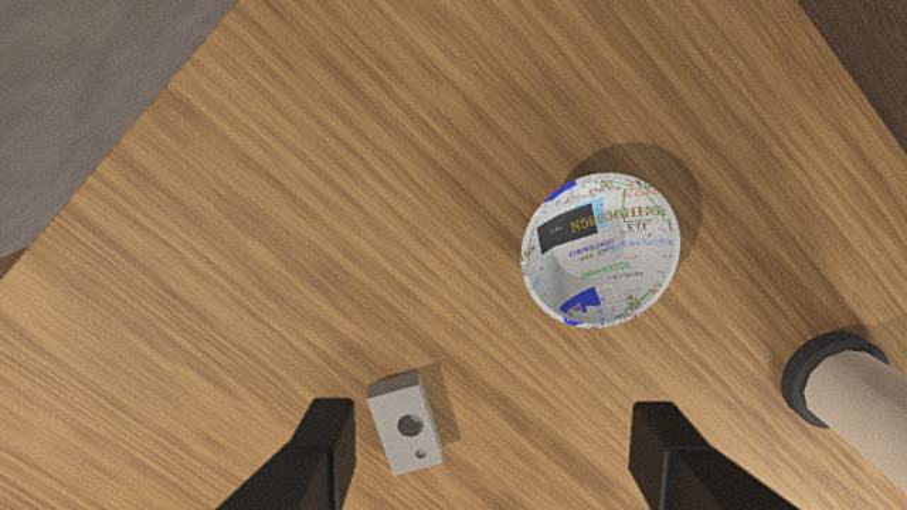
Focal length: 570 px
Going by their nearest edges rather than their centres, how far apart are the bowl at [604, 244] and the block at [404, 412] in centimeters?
roughly 12.0 cm
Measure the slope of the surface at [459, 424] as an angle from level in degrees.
roughly 0°
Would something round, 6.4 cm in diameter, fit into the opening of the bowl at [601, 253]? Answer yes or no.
yes
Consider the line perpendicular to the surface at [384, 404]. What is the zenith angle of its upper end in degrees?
roughly 0°
